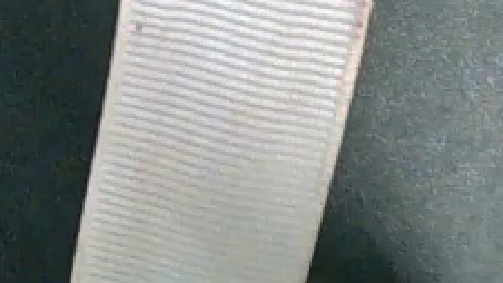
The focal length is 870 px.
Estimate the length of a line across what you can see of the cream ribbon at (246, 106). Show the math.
Actual size ~ 2.3 cm
Endpoints: (108, 92), (345, 116)
Size in the image = sqrt((345 - 108)**2 + (116 - 92)**2) = 238 px
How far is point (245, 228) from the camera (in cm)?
8.7
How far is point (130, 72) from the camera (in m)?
0.084
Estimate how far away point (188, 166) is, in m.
0.086
